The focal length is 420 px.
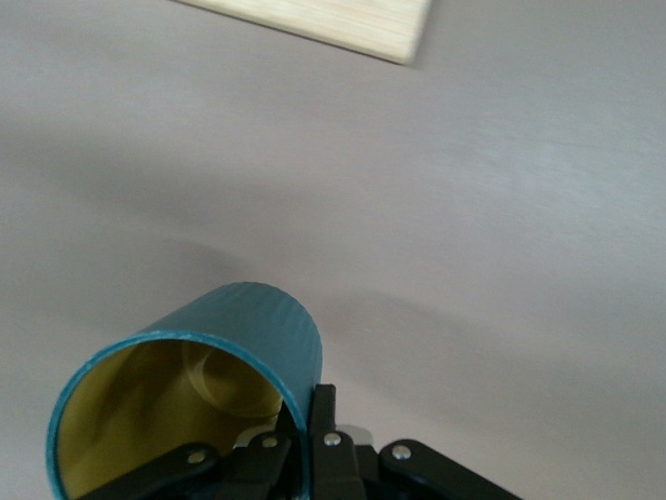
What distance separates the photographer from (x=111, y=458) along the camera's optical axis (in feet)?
0.515

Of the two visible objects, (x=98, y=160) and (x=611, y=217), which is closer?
(x=611, y=217)

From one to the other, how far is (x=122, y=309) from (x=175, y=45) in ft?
0.676

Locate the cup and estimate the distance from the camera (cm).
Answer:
(261, 334), 14.2 cm

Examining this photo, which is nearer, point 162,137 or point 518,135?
point 518,135

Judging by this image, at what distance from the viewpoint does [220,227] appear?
0.322m

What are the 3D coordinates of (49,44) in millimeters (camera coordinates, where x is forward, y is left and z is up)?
(309, 209, 151)

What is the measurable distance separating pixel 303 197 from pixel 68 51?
7.99 inches

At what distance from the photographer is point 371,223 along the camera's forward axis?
31.0 centimetres

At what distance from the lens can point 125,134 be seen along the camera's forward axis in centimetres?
31.3

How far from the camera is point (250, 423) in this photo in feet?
0.700

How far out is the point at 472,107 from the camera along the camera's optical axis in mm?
290

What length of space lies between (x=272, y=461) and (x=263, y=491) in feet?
0.060

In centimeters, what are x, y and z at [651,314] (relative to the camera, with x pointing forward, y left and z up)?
(30.0, -23.4, -4.8)

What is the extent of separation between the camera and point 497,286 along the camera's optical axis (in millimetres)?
308

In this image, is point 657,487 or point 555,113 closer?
point 555,113

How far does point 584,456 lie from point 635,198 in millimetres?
203

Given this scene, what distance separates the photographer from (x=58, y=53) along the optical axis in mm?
309
